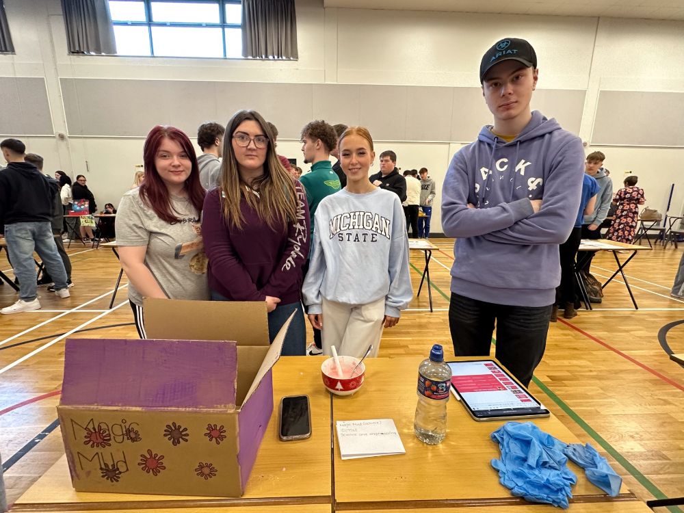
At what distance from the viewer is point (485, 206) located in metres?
1.29

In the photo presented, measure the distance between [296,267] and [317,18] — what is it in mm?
8187

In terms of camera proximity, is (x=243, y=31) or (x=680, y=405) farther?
(x=243, y=31)

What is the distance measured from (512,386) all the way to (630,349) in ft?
9.21

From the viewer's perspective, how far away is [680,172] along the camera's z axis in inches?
337

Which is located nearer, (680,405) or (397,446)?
(397,446)

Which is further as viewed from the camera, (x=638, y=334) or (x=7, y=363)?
(x=638, y=334)

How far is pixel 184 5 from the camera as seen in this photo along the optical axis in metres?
7.64

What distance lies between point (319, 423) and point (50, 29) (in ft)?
35.6

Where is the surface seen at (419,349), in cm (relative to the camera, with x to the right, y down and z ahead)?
(68, 81, 286)

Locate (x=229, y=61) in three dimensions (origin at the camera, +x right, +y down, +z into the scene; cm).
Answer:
(-267, -462, 776)

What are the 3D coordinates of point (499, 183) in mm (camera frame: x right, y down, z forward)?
(604, -279, 1252)

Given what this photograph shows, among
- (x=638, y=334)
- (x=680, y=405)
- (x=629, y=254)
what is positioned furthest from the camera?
(x=629, y=254)

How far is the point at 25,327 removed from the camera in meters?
3.22

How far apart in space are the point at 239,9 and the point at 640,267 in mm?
9984

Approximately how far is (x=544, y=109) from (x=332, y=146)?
26.8 feet

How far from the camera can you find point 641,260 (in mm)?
6449

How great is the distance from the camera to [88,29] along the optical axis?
24.3 feet

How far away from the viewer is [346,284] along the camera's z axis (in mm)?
1536

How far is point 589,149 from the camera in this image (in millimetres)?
8234

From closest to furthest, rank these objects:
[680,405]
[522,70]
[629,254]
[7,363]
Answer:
[522,70] < [680,405] < [7,363] < [629,254]

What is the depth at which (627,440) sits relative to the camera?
1.86m

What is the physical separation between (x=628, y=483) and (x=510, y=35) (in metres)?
9.25
